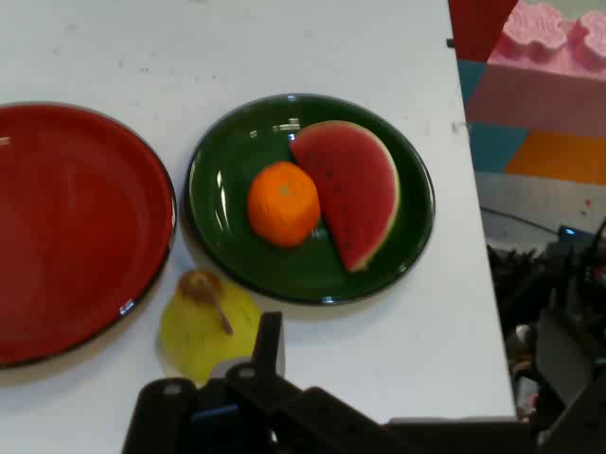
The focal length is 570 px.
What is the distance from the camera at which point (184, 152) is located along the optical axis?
551 millimetres

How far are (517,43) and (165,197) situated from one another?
0.799 meters

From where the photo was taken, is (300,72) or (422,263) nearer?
(422,263)

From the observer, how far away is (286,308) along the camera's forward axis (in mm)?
478

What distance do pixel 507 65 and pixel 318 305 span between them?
778 mm

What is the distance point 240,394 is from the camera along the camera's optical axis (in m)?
0.122

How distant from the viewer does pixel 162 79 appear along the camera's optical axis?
596 mm

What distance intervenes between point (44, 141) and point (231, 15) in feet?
0.860

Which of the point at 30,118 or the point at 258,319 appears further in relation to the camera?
the point at 30,118

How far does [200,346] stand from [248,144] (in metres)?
0.225

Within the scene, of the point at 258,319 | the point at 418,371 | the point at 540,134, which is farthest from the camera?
the point at 540,134

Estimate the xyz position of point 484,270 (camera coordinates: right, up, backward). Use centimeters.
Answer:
(16.2, -4.0, -51.6)

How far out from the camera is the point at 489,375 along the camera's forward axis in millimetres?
466

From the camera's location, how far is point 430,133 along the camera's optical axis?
1.950ft

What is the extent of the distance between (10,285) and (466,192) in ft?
1.350

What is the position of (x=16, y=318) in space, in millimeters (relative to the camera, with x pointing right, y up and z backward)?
(-221, -71, -445)

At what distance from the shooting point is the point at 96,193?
1.670 feet

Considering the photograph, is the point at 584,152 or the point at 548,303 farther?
the point at 584,152

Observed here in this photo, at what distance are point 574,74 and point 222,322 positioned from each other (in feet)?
3.075

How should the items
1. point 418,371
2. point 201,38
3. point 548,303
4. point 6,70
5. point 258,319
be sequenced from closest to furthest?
point 258,319 → point 418,371 → point 6,70 → point 201,38 → point 548,303

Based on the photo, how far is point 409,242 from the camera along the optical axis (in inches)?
19.51

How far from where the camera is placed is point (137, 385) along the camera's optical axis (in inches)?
17.10

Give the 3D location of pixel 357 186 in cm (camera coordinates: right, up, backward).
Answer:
(4.7, 3.5, -50.3)
